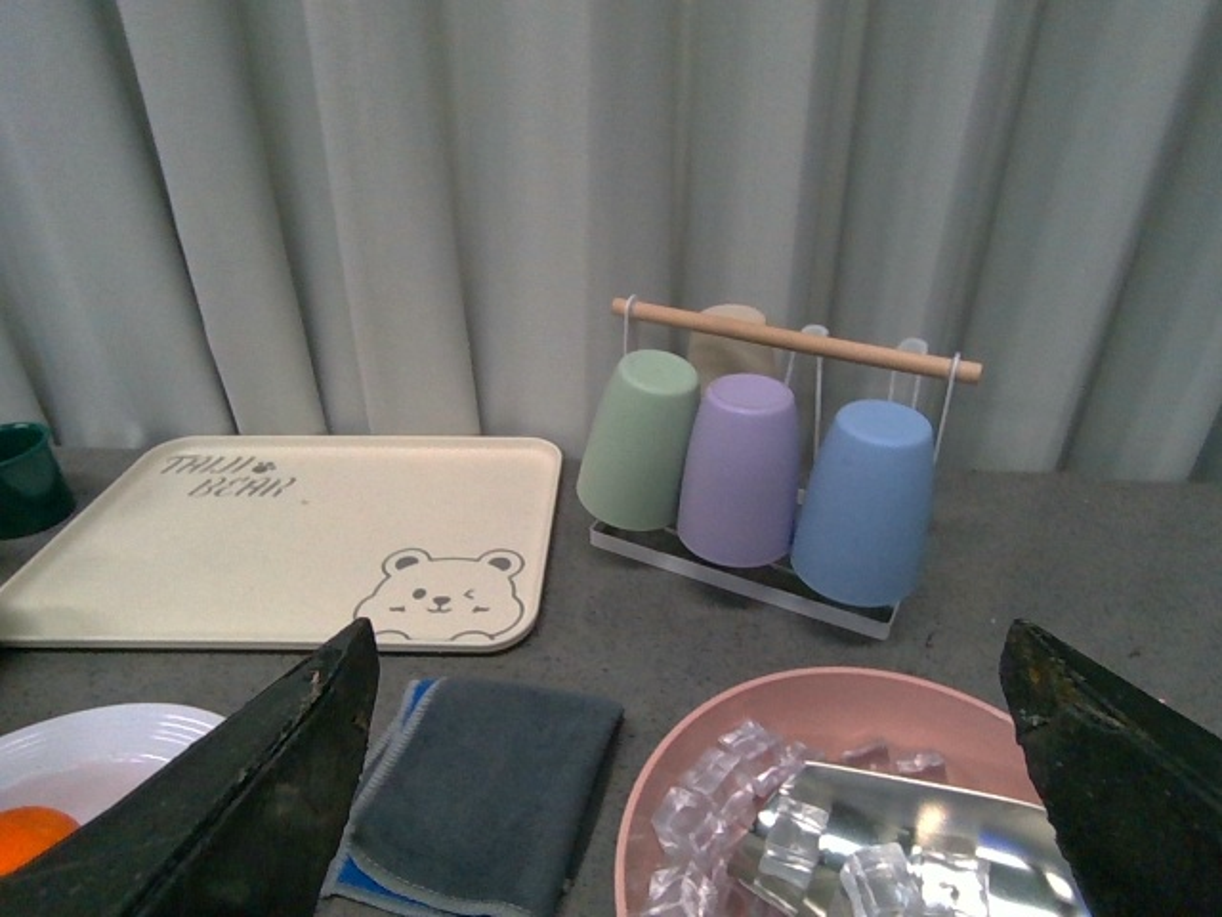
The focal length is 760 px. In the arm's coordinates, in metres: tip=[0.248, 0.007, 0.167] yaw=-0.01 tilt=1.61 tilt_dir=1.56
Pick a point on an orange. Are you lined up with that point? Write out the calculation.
Orange: pixel (31, 830)
Spot straight below the gripper: below the image
Error right in the image ≈ -0.282 m
Error up in the image ≈ 0.151 m
Image right, in the arm's axes = (cos(yaw), sin(yaw)) = (cos(-0.01), sin(-0.01)) = (1.000, -0.010)
Image up, in the arm's axes = (-sin(yaw), cos(yaw)) = (0.010, 1.000)
Move = error right * image right + error up * image up = -0.282 * (1.000, -0.010) + 0.151 * (0.010, 1.000) = (-0.280, 0.154) m
Goal = tip + move = (0.248, 0.007) + (-0.280, 0.154) = (-0.032, 0.161) m
Distance to move = sqrt((-0.280)^2 + 0.154^2) = 0.320 m
Lined up (within 0.02 m)? 0.320 >= 0.02, so no
